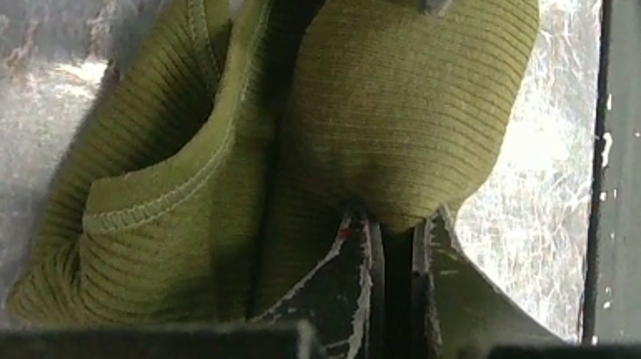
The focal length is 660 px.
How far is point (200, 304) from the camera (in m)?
0.119
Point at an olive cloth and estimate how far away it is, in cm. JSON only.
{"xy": [210, 175], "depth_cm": 11.4}
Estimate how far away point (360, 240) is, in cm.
10.8
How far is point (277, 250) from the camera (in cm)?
13.1
